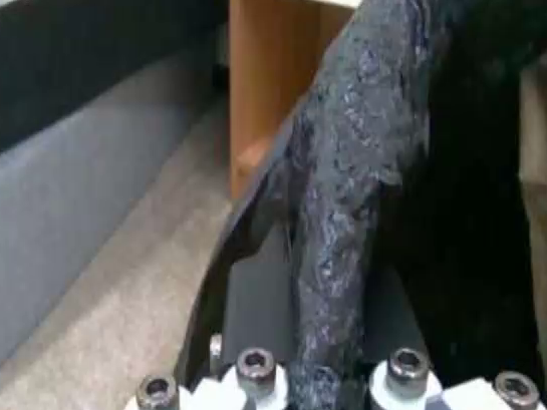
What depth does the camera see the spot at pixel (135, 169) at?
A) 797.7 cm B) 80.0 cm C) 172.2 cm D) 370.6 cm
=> B
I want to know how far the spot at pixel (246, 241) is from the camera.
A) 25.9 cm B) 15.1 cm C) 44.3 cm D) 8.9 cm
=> B
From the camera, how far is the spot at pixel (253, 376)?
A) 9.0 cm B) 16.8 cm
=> A
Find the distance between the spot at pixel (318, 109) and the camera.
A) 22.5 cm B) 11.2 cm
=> B
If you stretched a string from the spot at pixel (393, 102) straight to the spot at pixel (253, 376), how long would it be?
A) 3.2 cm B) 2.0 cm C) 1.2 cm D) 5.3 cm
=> D
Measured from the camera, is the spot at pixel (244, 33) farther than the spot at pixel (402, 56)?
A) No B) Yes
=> B
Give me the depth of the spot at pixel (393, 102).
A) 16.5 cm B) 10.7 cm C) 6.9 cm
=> B
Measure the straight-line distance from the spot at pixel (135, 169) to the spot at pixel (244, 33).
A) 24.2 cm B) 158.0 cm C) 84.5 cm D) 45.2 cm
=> A
